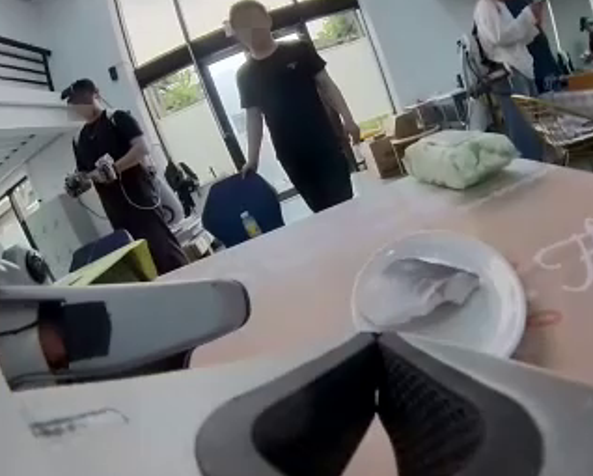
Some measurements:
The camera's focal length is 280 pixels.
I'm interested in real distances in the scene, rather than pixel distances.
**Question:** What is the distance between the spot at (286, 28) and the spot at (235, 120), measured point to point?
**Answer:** approximately 1.48 metres

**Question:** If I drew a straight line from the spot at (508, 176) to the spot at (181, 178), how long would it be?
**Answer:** approximately 3.63 metres

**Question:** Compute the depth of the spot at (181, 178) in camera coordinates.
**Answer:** approximately 3.44 metres

